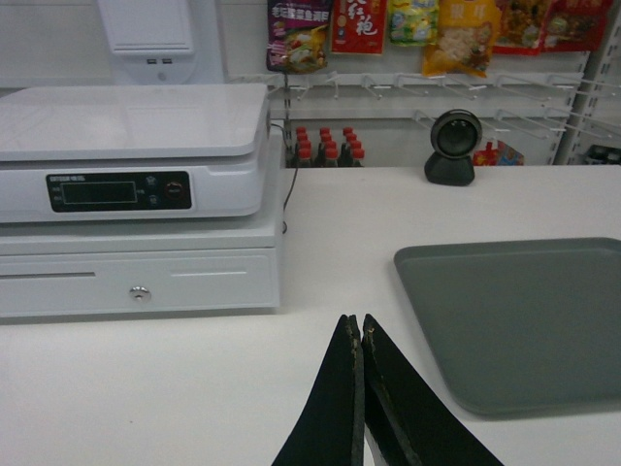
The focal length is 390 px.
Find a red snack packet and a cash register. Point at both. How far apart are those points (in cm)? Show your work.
Red snack packet: pixel (357, 25), depth ≈ 102.3 cm
Cash register: pixel (137, 184), depth ≈ 35.5 cm
Offset in the image plane ≈ 57.9 cm
Depth offset = 102.3 - 35.5 = 66.8 cm
Distance = sqrt(offset in the image plane^2 + depth offset^2) = sqrt(57.9^2 + 66.8^2) = 88.4 cm
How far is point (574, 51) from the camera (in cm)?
111.5
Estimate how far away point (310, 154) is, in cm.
99.0
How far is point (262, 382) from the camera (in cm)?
36.5
